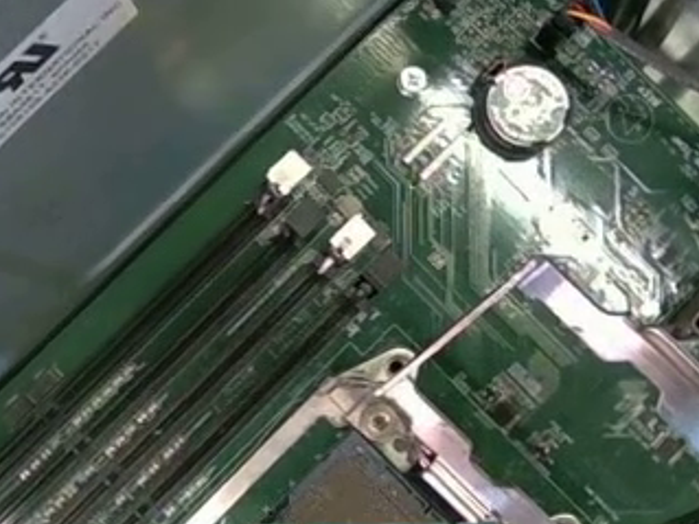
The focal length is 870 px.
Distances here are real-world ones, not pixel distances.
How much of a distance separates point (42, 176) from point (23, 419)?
0.09m

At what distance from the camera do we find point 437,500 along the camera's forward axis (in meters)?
0.20

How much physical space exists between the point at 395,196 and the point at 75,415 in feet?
0.30

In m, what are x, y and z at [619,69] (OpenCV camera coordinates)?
(0.068, -0.048, 0.220)

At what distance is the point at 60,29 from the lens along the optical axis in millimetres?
98

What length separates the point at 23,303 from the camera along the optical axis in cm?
17.1

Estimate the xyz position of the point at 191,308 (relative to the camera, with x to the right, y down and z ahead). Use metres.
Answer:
(-0.037, 0.011, 0.205)

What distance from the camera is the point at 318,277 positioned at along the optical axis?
0.673 ft

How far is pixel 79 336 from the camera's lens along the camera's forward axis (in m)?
0.20

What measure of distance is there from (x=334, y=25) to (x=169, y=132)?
0.171 feet

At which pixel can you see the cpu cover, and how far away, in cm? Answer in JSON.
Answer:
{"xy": [632, 334], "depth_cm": 15.5}

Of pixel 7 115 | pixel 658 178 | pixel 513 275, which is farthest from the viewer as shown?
pixel 658 178

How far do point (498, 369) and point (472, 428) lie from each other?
0.02 metres

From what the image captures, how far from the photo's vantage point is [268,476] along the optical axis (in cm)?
20.3

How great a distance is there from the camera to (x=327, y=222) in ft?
0.68

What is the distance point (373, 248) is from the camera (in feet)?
0.68

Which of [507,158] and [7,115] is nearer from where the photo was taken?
[7,115]

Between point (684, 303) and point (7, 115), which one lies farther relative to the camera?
point (684, 303)
